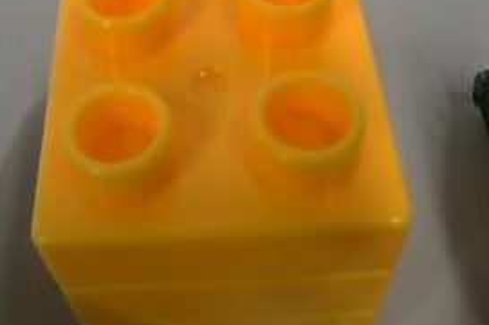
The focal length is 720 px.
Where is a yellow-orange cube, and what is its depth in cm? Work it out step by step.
Pixel: (217, 228)
Opposite edges: (39, 171), (397, 152)
Apparent span = √((397 − 39)² + (171 − 152)²) = 359 px
Real span ≈ 3.4 cm
Distance = focal length × real span / apparent span = 720 × 3.4 / 359 = 6.8 cm
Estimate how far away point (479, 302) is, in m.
0.087
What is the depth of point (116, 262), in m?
0.067
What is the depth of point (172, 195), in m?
0.065
